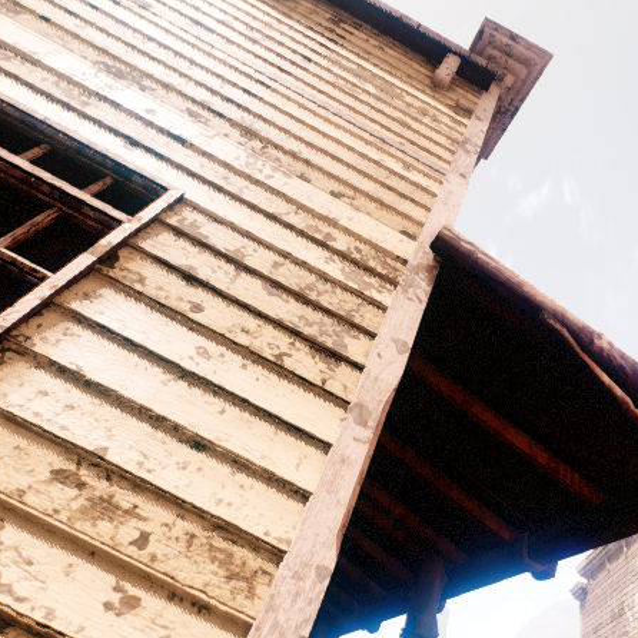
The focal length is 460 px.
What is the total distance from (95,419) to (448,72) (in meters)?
4.58

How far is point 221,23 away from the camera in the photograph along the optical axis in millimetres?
3861

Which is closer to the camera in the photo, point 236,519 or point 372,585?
point 236,519

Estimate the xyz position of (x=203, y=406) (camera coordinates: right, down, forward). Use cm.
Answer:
(-42, 33, 171)

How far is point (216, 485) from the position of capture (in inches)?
60.5

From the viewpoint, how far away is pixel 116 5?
11.5 ft

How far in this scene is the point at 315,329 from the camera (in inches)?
82.5

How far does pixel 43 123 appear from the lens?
2.40 metres

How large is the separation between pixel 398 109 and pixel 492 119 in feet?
7.49

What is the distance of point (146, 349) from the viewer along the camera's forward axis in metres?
1.79

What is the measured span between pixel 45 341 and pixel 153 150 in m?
1.30

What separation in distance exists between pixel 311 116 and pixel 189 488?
2.76 metres

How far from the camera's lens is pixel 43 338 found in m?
1.70

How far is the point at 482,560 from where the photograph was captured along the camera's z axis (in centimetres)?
411

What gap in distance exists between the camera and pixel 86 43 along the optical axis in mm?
3043

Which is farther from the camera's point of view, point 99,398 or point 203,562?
point 99,398

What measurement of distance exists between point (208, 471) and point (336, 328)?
89 centimetres

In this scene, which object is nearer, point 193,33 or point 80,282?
point 80,282

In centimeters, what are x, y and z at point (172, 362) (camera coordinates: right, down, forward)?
(-55, 17, 178)

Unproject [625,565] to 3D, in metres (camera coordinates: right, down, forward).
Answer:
(12.19, 9.80, 16.78)

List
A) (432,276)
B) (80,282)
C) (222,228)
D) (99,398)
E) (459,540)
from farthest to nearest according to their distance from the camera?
(459,540) > (432,276) > (222,228) > (80,282) > (99,398)

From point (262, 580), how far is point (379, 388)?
88 cm

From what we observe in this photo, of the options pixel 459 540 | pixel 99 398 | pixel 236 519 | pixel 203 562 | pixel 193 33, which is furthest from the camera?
pixel 459 540
